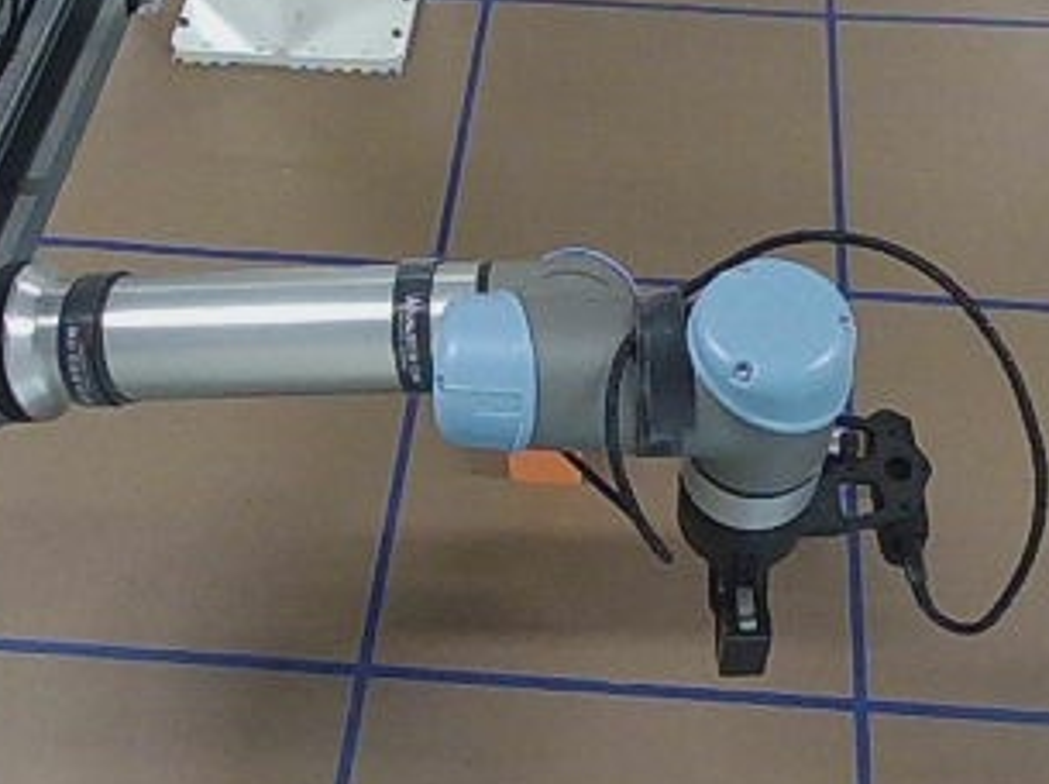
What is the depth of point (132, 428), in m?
1.15
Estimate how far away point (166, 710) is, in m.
1.00
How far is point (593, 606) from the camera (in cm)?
105.4
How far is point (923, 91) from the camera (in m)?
1.40
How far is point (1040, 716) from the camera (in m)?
1.00
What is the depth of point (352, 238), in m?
1.27
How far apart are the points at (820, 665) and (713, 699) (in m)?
0.09
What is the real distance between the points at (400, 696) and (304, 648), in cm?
9.0
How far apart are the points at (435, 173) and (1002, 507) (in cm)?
64.9
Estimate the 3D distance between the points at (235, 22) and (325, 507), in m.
0.62
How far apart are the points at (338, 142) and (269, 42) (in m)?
0.16
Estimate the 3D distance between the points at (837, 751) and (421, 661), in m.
0.34
